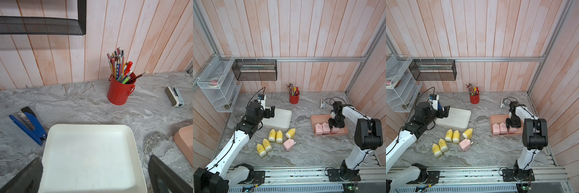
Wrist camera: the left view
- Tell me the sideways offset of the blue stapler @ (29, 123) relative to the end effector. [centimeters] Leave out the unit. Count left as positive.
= +21.8
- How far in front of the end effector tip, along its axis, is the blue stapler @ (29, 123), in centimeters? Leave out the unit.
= 22.2
